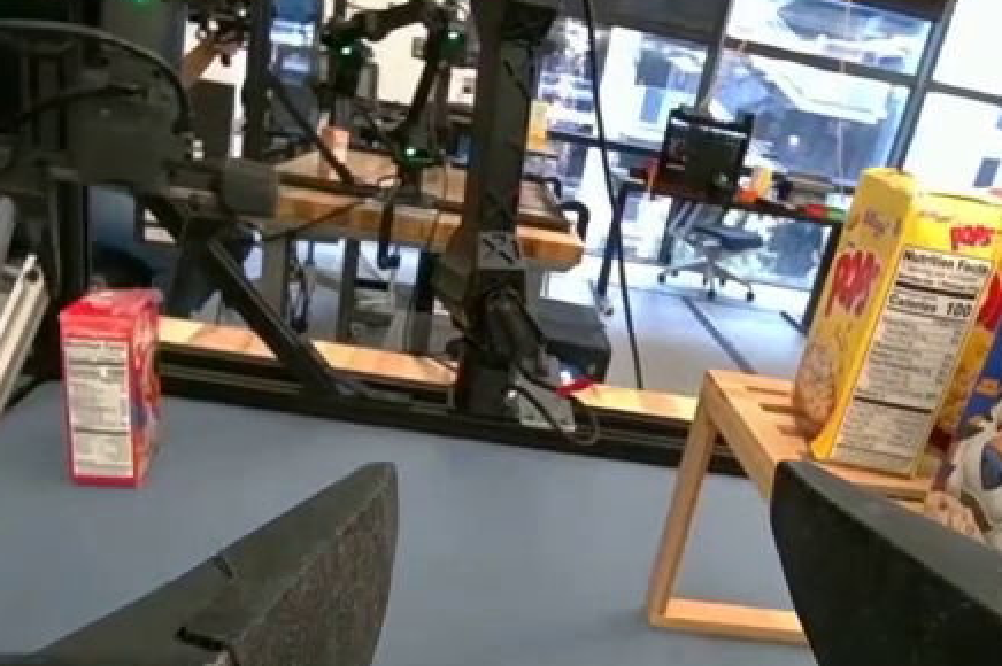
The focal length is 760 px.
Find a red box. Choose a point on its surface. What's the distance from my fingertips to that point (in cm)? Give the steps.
Where the fingertips would meet: pixel (604, 504), depth ≈ 10.9 cm
Red box: pixel (111, 320), depth ≈ 46.5 cm
Ahead = object depth - fingertip depth = 46.5 - 10.9 = 35.6 cm
Right of the fingertips ≈ -27.1 cm
Down from the fingertips ≈ -5.3 cm
Distance = sqrt(ahead^2 + right^2 + down^2) = sqrt(35.6^2 + (-27.1)^2 + (-5.3)^2) = 45.1 cm
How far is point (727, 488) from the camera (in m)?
0.675
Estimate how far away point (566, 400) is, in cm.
70.8
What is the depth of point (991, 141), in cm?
436.7
